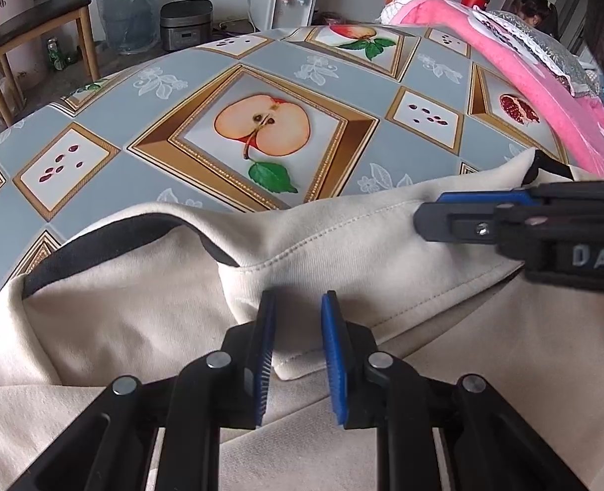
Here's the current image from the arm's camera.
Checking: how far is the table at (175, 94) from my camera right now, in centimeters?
20.0cm.
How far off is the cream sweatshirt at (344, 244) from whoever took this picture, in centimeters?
12.6cm.
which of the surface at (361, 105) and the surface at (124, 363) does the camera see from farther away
The surface at (361, 105).
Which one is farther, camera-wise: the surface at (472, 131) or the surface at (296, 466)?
The surface at (472, 131).
